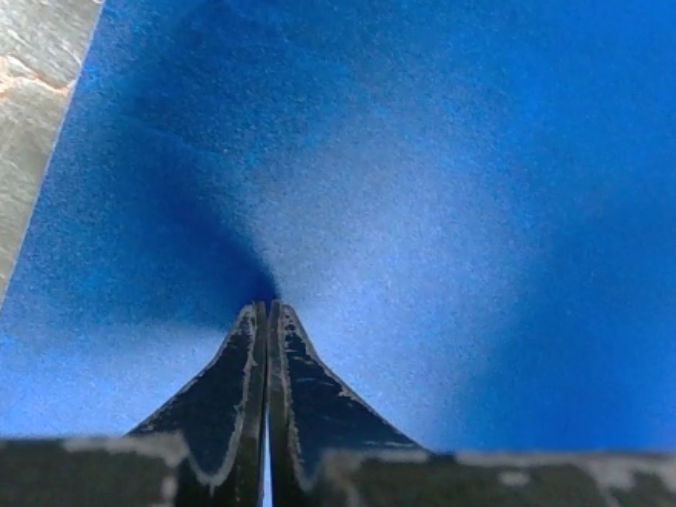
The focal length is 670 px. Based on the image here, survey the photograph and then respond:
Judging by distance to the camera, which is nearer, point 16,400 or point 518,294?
point 16,400

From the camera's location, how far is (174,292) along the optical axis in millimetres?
142

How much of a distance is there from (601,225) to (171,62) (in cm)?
11.2

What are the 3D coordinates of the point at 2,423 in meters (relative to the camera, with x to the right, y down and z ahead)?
(-0.075, 0.038, 0.142)

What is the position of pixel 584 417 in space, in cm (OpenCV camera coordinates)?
(7.1, 4.7, 20.1)

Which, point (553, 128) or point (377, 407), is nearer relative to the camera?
point (553, 128)

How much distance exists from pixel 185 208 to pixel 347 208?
36mm

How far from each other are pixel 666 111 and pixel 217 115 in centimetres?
10.6

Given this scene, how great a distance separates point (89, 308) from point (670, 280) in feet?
0.49

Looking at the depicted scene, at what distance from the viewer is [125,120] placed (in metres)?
0.12

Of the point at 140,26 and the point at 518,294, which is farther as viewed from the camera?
the point at 518,294

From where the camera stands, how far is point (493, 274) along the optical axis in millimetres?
167

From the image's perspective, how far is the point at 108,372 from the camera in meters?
0.14

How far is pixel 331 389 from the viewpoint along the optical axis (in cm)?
9.6

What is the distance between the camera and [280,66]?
5.06 inches

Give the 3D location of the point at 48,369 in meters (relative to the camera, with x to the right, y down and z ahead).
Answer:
(-0.063, 0.025, 0.140)

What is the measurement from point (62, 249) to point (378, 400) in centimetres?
8.8

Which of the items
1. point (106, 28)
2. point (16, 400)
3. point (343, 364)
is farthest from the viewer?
point (343, 364)

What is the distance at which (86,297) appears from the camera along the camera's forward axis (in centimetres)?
13.6

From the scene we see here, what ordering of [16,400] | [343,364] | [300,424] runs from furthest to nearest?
[343,364]
[16,400]
[300,424]

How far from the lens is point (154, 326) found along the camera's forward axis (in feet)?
0.47

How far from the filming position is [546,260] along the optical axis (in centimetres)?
17.1
